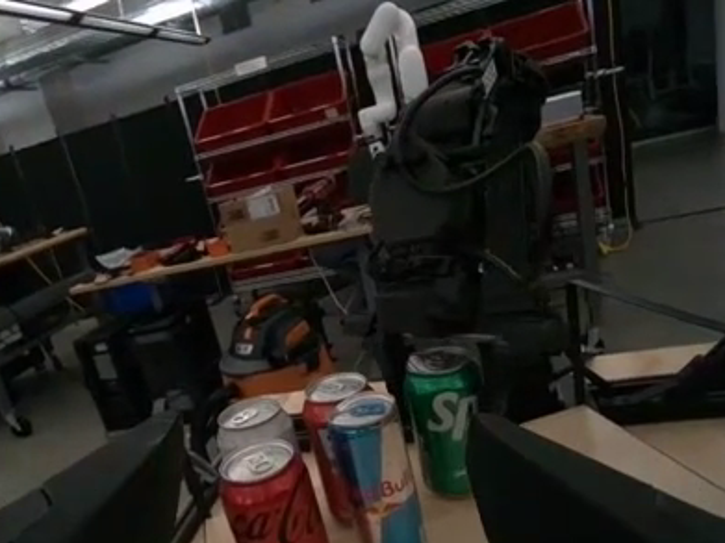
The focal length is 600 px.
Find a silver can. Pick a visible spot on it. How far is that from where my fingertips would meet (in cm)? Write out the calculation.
Where the fingertips would meet: pixel (332, 444), depth ≈ 11.0 cm
Silver can: pixel (254, 423), depth ≈ 48.4 cm
Forward = object depth - fingertip depth = 48.4 - 11.0 = 37.4 cm
Right of the fingertips ≈ -2.7 cm
Down from the fingertips ≈ 4.9 cm
Total distance = sqrt(forward^2 + right^2 + down^2) = sqrt(37.4^2 + (-2.7)^2 + 4.9^2) = 37.8 cm
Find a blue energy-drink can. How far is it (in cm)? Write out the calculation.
Position in the image: (366, 419)
Edge pixels: (352, 493), (412, 478)
Apparent span = sqrt((412 - 352)^2 + (493 - 478)^2) = 62 px
True span ≈ 4.4 cm
Distance = focal length * true span / apparent span = 600 * 4.4 / 62 = 42.6 cm
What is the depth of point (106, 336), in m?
3.21
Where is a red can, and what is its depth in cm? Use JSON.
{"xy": [266, 490], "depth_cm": 40.2}
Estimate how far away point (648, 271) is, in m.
3.28
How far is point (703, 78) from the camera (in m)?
4.86
